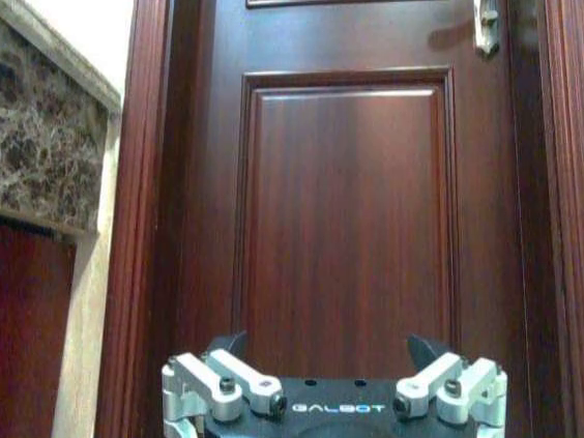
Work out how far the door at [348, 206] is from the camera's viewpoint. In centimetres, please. 68.2 cm.
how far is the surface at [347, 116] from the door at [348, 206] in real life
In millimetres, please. 148 mm.
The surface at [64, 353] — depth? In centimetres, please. 60.9 cm.
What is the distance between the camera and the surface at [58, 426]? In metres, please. 0.591 m.
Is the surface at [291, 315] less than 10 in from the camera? No.
